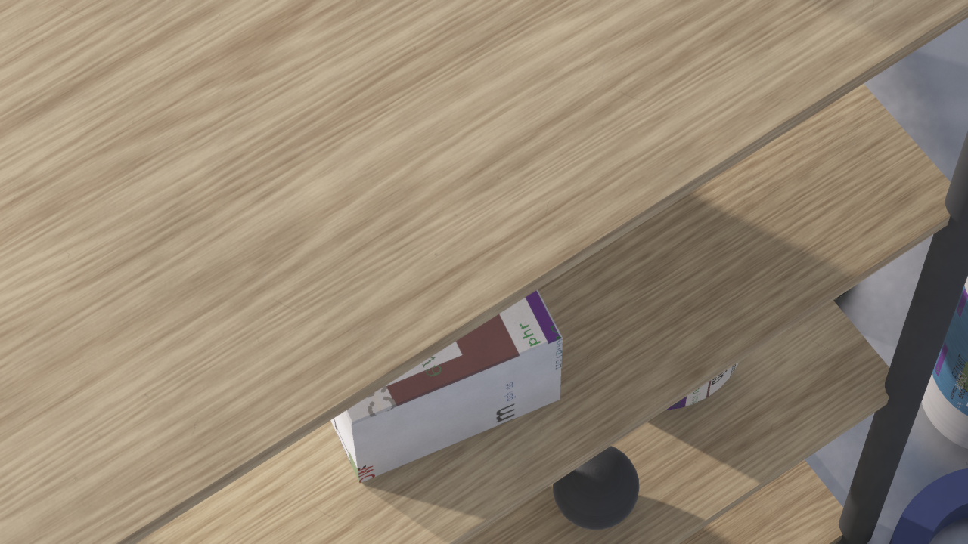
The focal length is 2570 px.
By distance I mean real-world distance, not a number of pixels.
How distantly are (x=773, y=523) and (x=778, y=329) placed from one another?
1.251 ft

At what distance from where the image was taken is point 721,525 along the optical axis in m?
1.39

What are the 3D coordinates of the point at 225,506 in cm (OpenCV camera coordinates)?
(-10.0, 9.1, 99.6)

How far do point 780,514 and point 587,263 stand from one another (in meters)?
0.40

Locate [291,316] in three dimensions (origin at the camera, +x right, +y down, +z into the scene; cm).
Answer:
(-6.2, 1.4, 82.3)

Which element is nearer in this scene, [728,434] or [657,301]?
[657,301]

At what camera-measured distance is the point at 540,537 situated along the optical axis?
1.19 m

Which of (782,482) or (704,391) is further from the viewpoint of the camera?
(782,482)

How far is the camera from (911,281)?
1.46 metres

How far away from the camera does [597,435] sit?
3.304ft

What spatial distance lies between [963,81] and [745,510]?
1.012 ft

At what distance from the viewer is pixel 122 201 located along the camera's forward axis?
0.84 meters

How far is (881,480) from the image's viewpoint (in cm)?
130.4

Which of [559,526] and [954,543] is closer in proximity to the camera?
[559,526]

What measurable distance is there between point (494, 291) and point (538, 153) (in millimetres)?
52

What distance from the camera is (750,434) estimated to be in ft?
3.97

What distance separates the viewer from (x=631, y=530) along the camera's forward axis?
1189 millimetres

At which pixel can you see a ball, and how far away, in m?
[599, 491], 1.158 m
